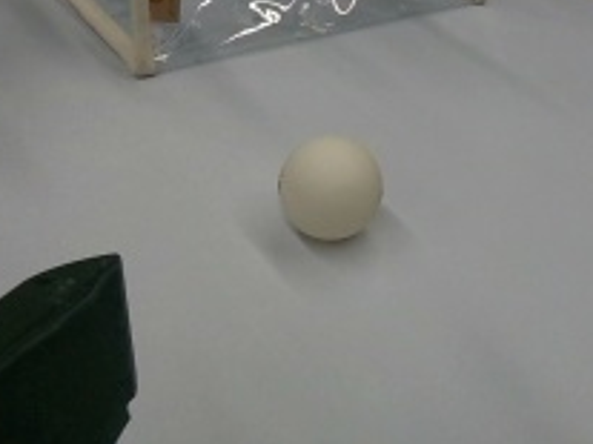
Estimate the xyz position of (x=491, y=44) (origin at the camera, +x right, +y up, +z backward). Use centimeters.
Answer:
(12.4, 11.3, -38.5)

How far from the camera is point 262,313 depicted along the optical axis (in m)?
0.223

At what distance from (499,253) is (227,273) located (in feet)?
0.357

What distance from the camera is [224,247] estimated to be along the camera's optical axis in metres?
0.246

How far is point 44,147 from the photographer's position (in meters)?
0.289

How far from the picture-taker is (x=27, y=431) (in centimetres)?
6.6

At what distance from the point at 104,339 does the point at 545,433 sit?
0.519 ft

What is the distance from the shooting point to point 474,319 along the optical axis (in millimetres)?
222

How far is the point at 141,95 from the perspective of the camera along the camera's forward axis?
32.3 centimetres

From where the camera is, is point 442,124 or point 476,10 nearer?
point 442,124

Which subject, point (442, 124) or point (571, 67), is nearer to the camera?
point (442, 124)

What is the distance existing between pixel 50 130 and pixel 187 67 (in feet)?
0.268

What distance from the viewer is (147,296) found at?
22.7 cm

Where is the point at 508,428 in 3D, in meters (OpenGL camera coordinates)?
(0.068, -0.066, -0.189)

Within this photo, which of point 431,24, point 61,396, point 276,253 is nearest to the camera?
point 61,396

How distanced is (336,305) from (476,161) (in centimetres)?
11.5

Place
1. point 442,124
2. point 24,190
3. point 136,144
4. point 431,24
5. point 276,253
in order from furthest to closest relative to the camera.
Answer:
point 431,24 > point 442,124 > point 136,144 > point 24,190 > point 276,253

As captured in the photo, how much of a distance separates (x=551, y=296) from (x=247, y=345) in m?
0.116

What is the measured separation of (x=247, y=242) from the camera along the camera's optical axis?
0.815 ft

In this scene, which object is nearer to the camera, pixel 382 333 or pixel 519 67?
pixel 382 333

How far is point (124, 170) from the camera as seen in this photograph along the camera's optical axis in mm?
279

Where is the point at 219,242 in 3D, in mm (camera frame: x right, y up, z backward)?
(-29, -8, -248)

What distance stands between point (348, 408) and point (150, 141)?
0.524 feet
